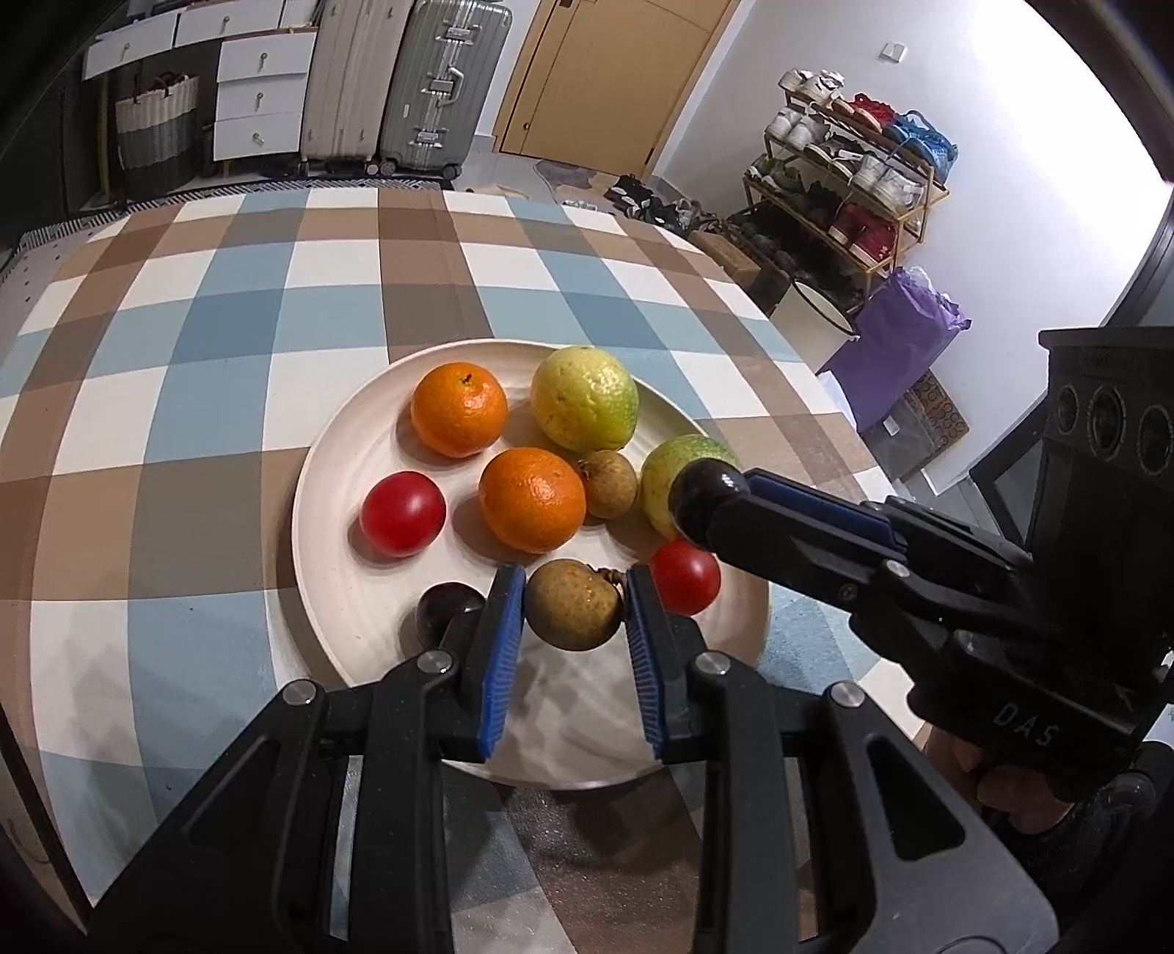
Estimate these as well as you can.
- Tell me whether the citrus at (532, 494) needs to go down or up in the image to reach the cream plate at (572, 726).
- Down
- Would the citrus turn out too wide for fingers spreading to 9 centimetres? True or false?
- False
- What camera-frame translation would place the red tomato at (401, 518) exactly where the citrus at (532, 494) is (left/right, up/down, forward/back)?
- Right: 5.1 centimetres / up: 0.9 centimetres / forward: 1.8 centimetres
